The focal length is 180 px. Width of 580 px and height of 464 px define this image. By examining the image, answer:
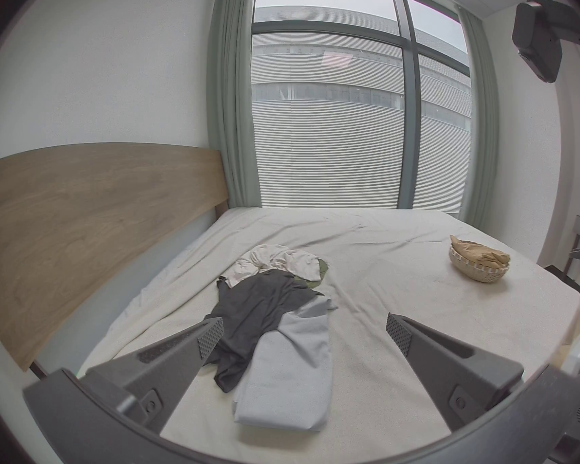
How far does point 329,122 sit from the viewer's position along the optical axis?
1282mm

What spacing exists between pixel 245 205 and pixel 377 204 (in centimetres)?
118.9

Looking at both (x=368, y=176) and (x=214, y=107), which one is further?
(x=368, y=176)

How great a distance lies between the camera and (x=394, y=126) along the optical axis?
4.176 feet

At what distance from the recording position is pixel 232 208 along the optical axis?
1.435 m

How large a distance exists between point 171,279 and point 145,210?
0.905 ft

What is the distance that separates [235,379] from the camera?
0.250 metres

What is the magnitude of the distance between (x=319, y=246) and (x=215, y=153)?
3.326ft

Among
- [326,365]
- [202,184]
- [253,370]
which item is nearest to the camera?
[253,370]

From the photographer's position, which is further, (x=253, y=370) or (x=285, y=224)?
(x=285, y=224)

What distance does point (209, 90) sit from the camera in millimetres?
1053

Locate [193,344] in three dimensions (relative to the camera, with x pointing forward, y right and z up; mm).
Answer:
(65, -44, -50)

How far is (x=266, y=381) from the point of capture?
0.800 ft

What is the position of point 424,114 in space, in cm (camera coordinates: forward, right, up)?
(111.9, 118.6, 106.0)

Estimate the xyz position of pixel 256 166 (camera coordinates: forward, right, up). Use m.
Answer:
(1.321, -0.265, 0.514)

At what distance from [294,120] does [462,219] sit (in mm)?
1926

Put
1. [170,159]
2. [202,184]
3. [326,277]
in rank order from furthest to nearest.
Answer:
1. [202,184]
2. [170,159]
3. [326,277]

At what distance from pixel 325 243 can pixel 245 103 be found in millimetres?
1137

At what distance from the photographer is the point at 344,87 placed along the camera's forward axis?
3.824ft

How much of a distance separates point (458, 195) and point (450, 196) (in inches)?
4.81

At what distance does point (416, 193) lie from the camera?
4.504 ft

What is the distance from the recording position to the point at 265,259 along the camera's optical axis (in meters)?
0.584

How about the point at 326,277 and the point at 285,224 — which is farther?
the point at 285,224
